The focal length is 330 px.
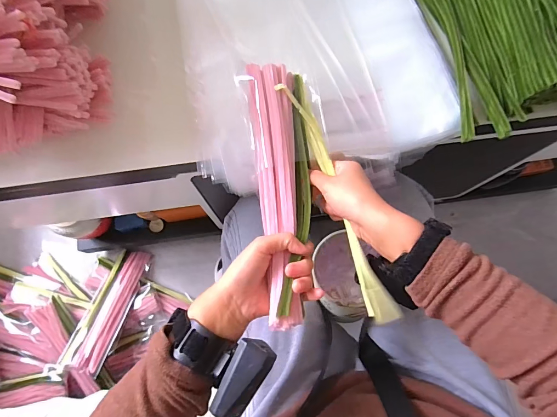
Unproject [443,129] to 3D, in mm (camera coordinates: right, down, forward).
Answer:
(204, -98, 410)

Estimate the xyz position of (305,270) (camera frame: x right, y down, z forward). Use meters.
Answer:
(0.026, 0.062, 0.328)

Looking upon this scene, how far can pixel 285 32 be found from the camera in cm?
43.8

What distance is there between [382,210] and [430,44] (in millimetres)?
267

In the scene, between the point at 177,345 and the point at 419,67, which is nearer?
the point at 177,345

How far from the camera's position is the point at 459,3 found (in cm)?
45.6

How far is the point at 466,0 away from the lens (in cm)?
45.1

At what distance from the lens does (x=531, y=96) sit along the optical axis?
394mm

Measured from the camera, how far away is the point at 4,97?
0.279 meters

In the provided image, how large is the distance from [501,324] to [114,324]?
0.815 metres

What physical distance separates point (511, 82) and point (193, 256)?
2.636 ft

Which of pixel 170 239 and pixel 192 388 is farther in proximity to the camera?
pixel 170 239

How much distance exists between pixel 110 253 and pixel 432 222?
87.4cm

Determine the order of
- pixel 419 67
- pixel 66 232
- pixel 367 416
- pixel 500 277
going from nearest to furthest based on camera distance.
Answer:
1. pixel 500 277
2. pixel 367 416
3. pixel 419 67
4. pixel 66 232

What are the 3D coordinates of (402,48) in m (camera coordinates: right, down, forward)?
(0.161, -0.208, 0.431)

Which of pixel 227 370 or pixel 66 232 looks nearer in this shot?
pixel 227 370

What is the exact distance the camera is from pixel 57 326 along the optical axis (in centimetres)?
80.1

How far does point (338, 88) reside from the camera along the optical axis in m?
0.423

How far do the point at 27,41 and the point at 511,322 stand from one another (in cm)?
48.4

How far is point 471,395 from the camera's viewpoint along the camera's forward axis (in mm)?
393

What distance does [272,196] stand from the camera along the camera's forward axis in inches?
14.22

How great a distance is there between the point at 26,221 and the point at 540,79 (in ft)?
3.751

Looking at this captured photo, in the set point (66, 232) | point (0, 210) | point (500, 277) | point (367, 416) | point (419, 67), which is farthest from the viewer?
point (0, 210)
